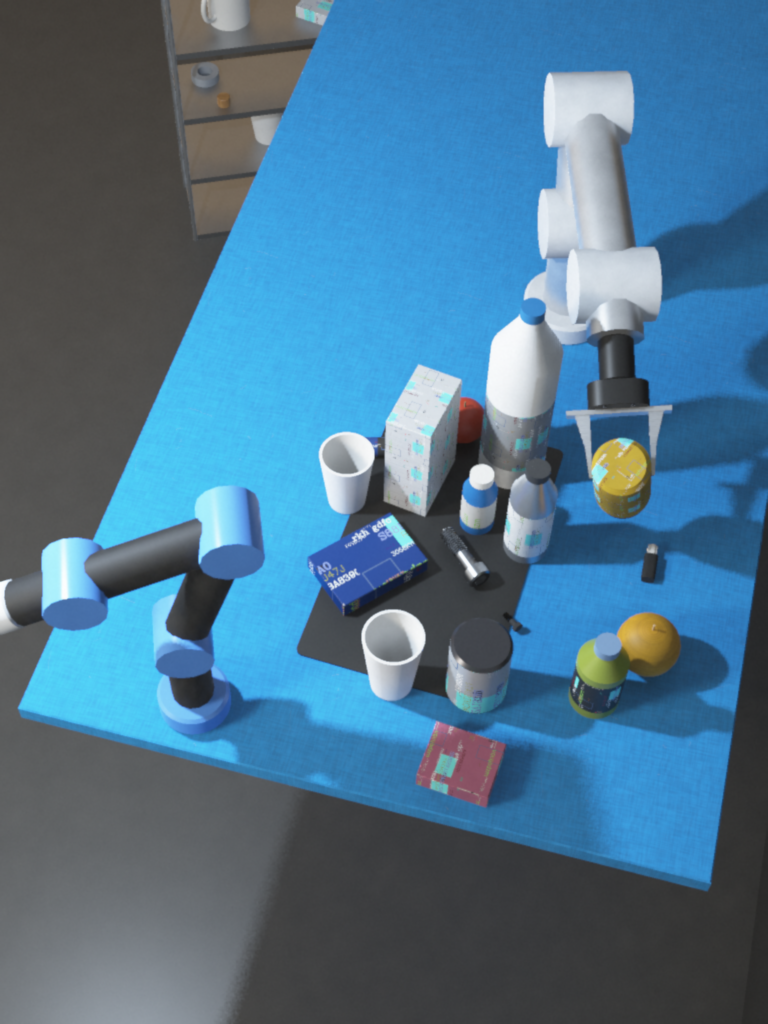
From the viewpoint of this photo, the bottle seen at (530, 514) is 1.88 m away.
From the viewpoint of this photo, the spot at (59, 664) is 1.88 m away.
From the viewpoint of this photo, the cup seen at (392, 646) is 1.85 m away.
